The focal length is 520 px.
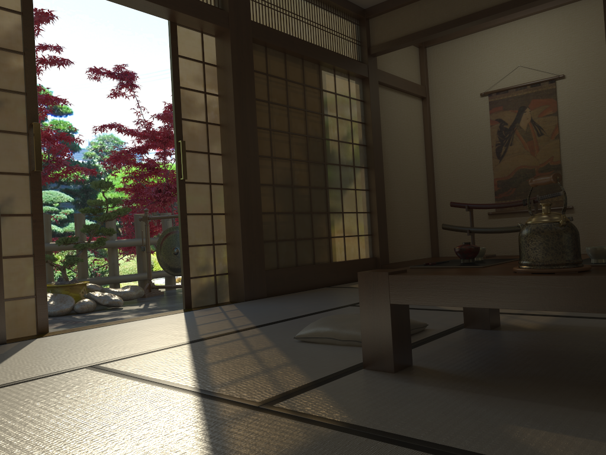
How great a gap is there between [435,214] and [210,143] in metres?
3.61

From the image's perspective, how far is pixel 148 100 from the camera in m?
10.5

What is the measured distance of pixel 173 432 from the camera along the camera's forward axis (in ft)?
4.50

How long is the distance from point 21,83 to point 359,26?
3.83 meters

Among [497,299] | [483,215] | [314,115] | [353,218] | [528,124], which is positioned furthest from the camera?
[483,215]

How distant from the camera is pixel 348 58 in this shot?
5562 millimetres

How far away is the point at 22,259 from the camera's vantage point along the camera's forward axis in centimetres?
318

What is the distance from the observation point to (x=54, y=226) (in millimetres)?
9382

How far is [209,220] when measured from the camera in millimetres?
4280

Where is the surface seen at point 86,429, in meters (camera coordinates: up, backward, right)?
(-0.55, -1.43, -0.59)

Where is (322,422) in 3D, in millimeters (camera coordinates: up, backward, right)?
(-511, -1376, 50)

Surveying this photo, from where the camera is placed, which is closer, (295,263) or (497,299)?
(497,299)

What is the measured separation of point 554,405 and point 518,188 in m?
5.23

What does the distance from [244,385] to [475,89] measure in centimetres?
576

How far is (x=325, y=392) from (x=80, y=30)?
399 inches

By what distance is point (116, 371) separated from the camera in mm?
2085

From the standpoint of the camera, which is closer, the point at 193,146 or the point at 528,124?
the point at 193,146

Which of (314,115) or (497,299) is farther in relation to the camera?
(314,115)

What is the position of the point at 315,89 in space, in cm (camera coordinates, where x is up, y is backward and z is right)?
(138, -525, 12)

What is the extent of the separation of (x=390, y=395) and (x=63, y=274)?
4634 millimetres

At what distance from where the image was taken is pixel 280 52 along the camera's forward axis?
193 inches

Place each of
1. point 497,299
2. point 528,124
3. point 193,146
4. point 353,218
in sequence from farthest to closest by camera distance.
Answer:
1. point 528,124
2. point 353,218
3. point 193,146
4. point 497,299

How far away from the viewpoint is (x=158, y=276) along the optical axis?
6752 mm
